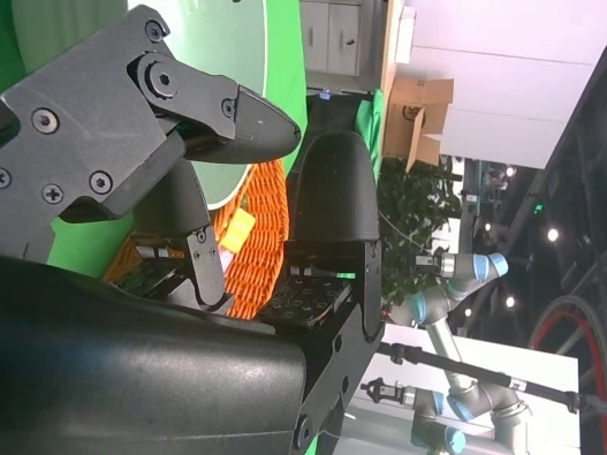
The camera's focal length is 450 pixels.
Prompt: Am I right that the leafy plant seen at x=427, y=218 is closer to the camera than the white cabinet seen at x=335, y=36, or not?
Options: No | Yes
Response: No

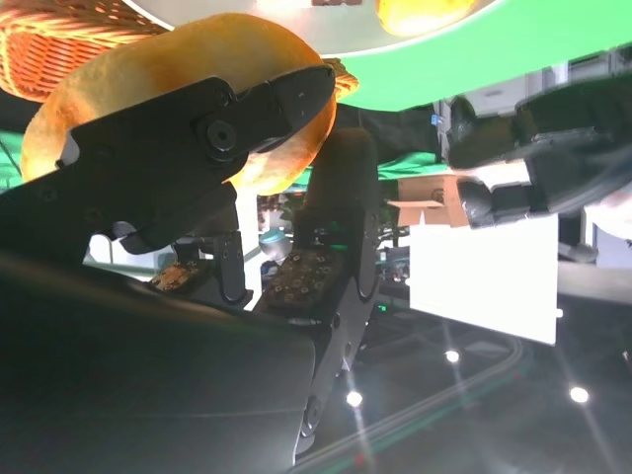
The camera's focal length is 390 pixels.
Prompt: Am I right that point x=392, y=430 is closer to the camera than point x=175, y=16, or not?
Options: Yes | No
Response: No

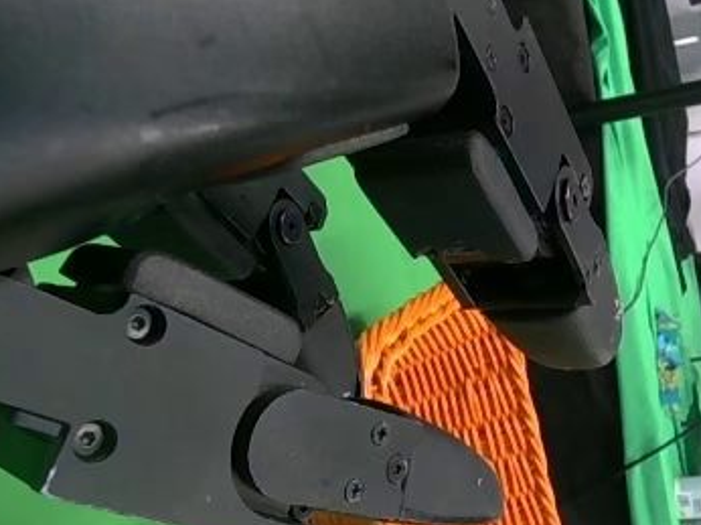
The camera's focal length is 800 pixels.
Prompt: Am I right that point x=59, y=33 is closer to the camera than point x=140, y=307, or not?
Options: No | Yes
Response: Yes

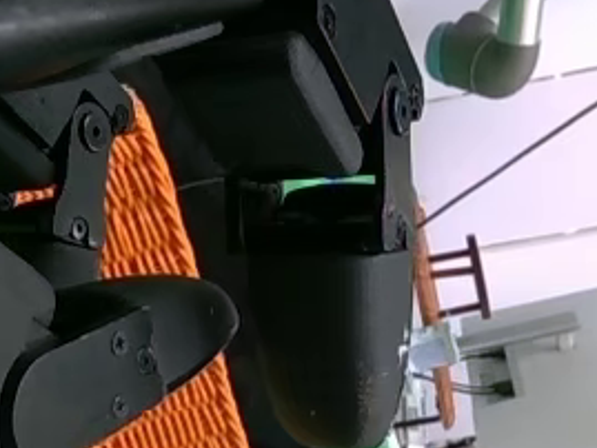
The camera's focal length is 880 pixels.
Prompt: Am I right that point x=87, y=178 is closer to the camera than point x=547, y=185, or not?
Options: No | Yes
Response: Yes

